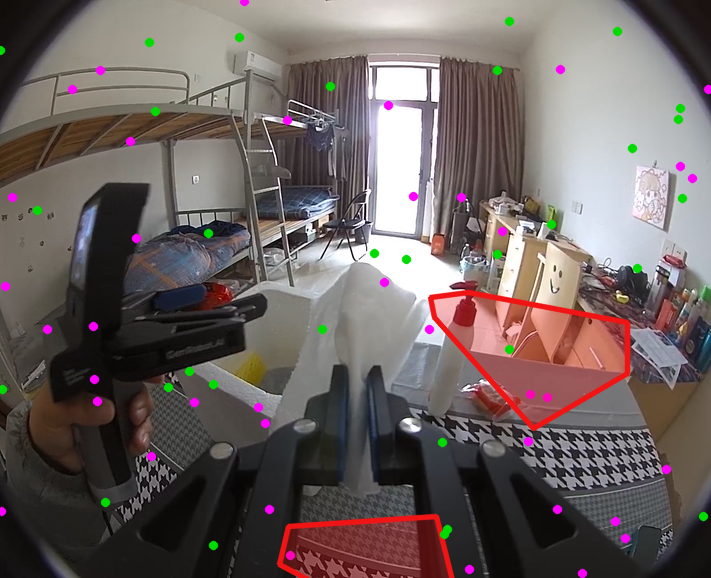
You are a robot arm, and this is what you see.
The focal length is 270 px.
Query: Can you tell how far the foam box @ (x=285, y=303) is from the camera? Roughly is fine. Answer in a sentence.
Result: The foam box @ (x=285, y=303) sits about 333 millimeters away.
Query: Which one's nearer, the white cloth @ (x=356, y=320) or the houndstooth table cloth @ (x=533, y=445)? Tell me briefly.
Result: Going with the white cloth.
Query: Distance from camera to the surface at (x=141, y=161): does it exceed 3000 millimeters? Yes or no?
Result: no
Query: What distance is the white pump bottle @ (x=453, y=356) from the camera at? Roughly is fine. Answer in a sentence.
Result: I'd say 309 millimeters.
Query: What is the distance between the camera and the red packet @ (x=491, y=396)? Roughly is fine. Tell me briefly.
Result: About 355 millimeters.
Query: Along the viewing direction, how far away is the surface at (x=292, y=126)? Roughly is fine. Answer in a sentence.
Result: That's 2154 millimeters.
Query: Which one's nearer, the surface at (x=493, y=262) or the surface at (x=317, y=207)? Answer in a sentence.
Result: That's the surface at (x=493, y=262).
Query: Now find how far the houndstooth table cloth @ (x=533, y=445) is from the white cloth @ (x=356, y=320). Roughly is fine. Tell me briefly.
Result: Straight line: 361 millimeters.
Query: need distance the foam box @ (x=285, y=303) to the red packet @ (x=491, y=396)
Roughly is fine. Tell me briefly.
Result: About 324 millimeters.
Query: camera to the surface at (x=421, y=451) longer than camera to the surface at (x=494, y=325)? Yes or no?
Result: no
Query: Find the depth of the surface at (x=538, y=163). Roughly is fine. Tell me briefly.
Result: About 2197 millimeters from the camera.
